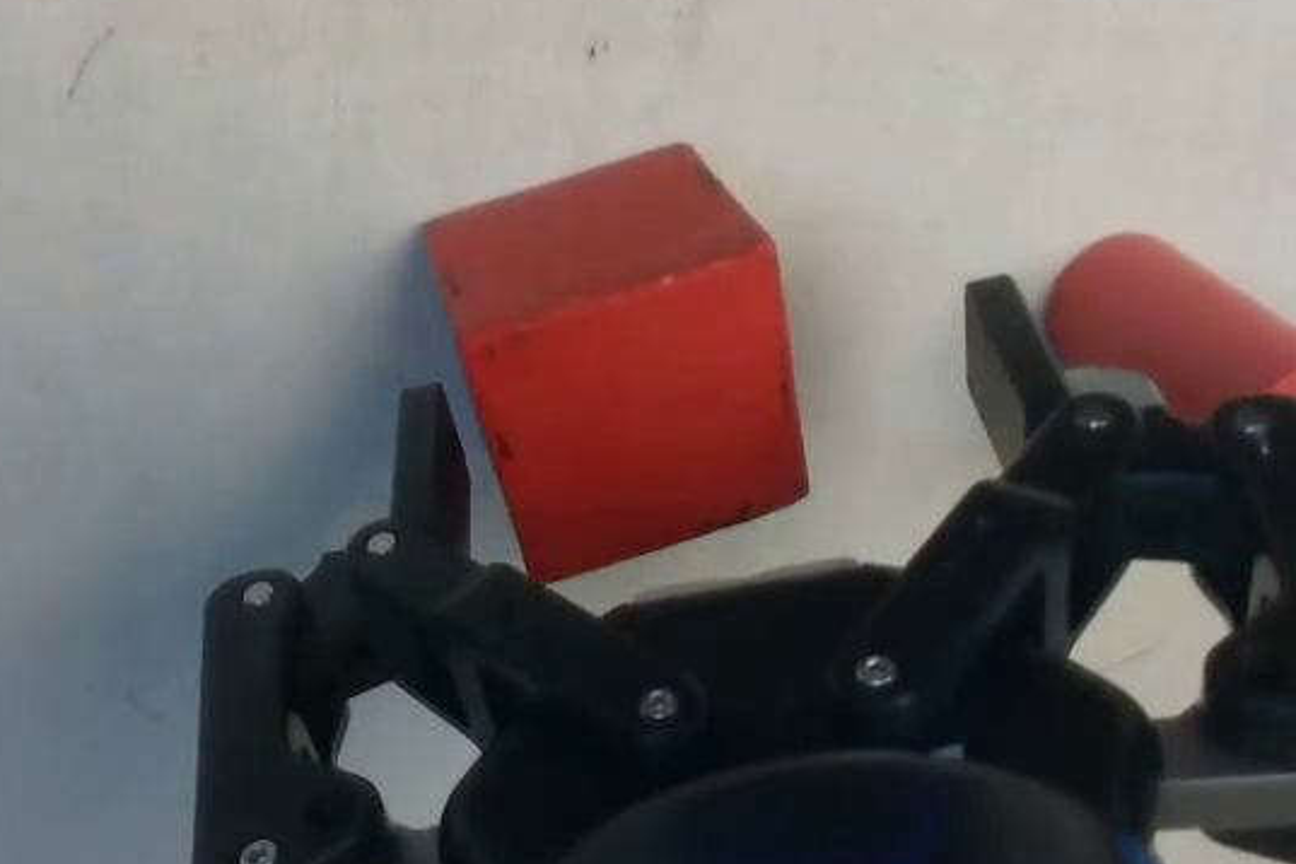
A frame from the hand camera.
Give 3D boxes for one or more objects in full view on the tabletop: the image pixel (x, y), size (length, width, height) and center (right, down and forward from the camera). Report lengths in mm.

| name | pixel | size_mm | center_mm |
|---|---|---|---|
| red cube | [621, 327] | [48, 47, 50] | [-7, -14, 252] |

